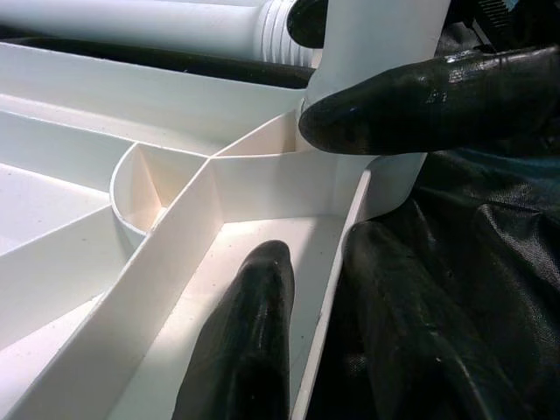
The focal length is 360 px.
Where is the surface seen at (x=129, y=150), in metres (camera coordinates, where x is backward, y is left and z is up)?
(-0.138, 0.060, 0.023)

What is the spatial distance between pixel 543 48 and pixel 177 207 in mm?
107

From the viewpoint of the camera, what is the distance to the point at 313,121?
0.327 feet

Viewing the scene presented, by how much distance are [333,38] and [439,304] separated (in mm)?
78

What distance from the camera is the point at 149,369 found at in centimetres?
10.8

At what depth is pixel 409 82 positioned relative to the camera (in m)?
0.085

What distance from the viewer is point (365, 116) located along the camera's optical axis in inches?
3.56

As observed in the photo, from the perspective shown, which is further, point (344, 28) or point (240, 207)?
point (240, 207)

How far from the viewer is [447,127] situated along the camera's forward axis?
0.294 feet

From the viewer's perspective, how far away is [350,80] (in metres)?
0.103

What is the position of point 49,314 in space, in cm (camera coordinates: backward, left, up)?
(-12.2, 8.1, -3.6)

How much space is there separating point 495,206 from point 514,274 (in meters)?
0.031

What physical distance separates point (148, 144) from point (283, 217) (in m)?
0.062

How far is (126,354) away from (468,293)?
10.7 cm

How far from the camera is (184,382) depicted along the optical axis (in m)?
0.062

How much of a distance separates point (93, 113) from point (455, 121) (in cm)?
20.8

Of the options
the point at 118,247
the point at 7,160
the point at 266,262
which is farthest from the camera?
the point at 7,160

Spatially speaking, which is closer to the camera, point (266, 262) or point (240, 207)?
point (266, 262)

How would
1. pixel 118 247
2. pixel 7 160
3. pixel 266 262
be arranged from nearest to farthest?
1. pixel 266 262
2. pixel 118 247
3. pixel 7 160

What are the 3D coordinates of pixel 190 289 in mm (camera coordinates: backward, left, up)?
(-129, 34, -29)

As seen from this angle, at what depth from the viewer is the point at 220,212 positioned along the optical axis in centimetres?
14.8

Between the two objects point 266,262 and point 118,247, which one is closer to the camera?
point 266,262

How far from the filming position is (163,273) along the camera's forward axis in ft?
0.377
